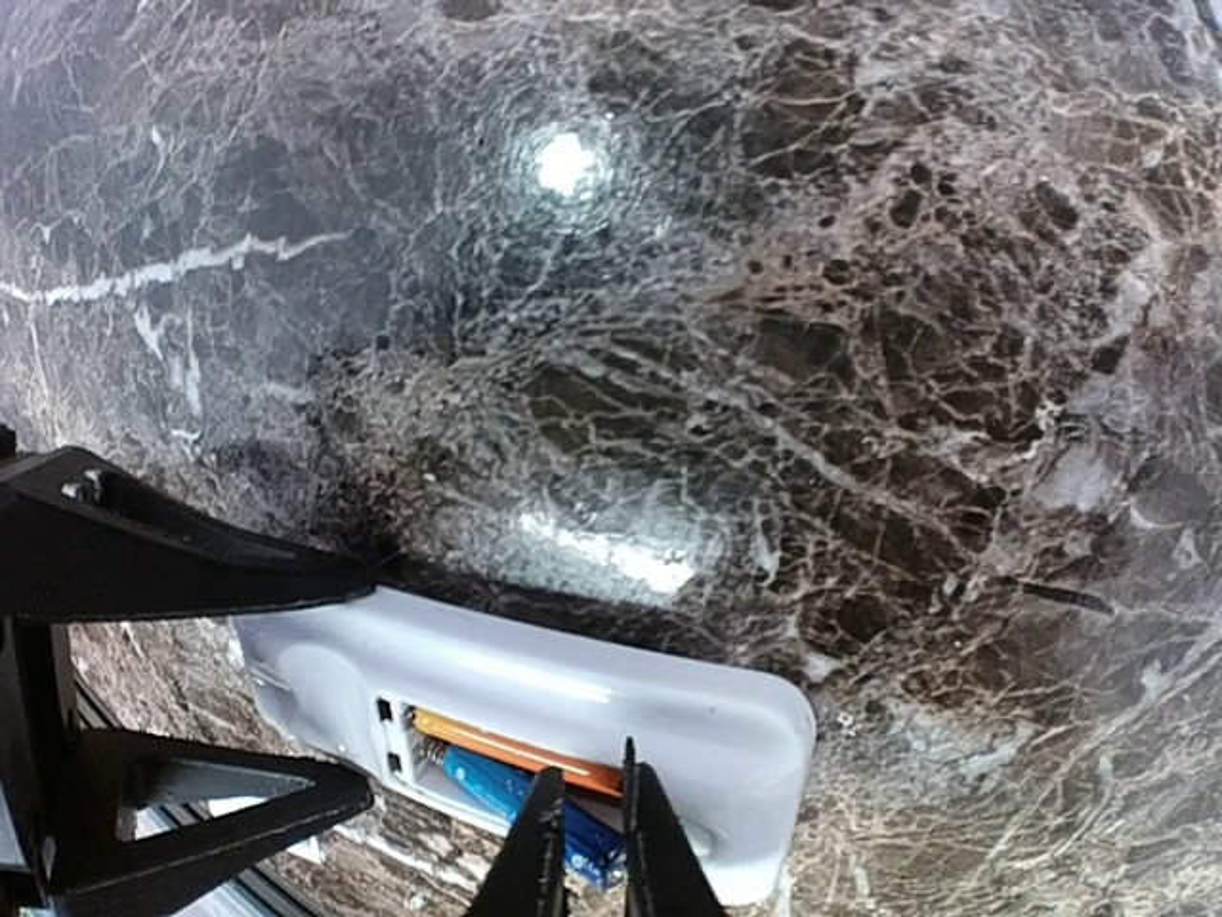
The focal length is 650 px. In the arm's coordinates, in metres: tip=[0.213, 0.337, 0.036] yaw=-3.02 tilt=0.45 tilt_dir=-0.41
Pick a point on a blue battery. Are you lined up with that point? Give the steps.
Blue battery: at (501, 793)
Going straight down, the gripper lands at: (609, 770)
Gap right in the picture ≈ -0.021 m
Gap up in the picture ≈ -0.012 m
Picture right, in the arm's axes = (cos(yaw), sin(yaw)) = (cos(-3.02), sin(-3.02)) = (-0.993, -0.121)
Picture up, in the arm's axes = (-sin(yaw), cos(yaw)) = (0.121, -0.993)
Move = gap right * picture right + gap up * picture up = -0.021 * (-0.993, -0.121) + (-0.012) * (0.121, -0.993) = (0.019, 0.014) m
Target = tip + move = (0.213, 0.337) + (0.019, 0.014) = (0.232, 0.351) m
Length of the move = sqrt(0.019^2 + 0.014^2) = 0.024 m
Lined up (within 0.02 m)? 0.024 >= 0.02, so no
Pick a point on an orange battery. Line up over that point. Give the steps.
Orange battery: at (501, 744)
Going straight down, the gripper lands at: (609, 770)
Gap right in the picture ≈ -0.021 m
Gap up in the picture ≈ -0.001 m
Picture right, in the arm's axes = (cos(yaw), sin(yaw)) = (cos(-3.02), sin(-3.02)) = (-0.993, -0.121)
Picture up, in the arm's axes = (-sin(yaw), cos(yaw)) = (0.121, -0.993)
Move = gap right * picture right + gap up * picture up = -0.021 * (-0.993, -0.121) + (-0.001) * (0.121, -0.993) = (0.021, 0.004) m
Target = tip + move = (0.213, 0.337) + (0.021, 0.004) = (0.234, 0.341) m
Length of the move = sqrt(0.021^2 + 0.004^2) = 0.021 m
Lined up already (within 0.02 m)? 0.021 >= 0.02, so no
